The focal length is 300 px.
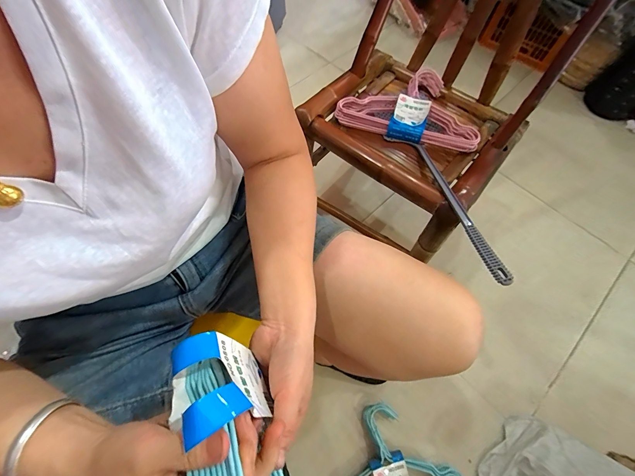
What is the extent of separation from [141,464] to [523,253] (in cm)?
101.8

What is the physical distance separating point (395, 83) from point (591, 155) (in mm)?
753

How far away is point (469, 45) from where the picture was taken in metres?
0.595

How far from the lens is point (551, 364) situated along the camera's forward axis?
2.280 feet

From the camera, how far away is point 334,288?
0.357 metres

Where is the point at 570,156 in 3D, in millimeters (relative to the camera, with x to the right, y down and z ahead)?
(819, -264, 958)

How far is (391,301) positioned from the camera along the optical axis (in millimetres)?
325

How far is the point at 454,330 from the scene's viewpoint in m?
0.300

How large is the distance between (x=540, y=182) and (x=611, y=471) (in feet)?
2.442

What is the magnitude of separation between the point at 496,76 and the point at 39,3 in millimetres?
733

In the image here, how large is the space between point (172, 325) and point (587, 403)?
938 mm

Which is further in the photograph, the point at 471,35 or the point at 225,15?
the point at 471,35

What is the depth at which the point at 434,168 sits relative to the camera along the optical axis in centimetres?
56.8

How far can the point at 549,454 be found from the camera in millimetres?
604

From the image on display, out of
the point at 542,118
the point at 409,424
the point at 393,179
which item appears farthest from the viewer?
the point at 542,118

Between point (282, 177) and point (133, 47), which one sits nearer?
point (133, 47)

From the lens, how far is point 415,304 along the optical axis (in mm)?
315

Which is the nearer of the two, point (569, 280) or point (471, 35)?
point (471, 35)

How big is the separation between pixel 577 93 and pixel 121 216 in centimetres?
159.5

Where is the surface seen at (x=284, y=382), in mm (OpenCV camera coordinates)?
(-29, 125, 257)

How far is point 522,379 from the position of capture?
69.4 centimetres

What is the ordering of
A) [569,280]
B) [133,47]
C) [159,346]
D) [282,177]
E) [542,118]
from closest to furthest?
[133,47] < [282,177] < [159,346] < [569,280] < [542,118]

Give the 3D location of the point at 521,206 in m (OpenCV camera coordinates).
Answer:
(0.647, -0.102, 0.942)
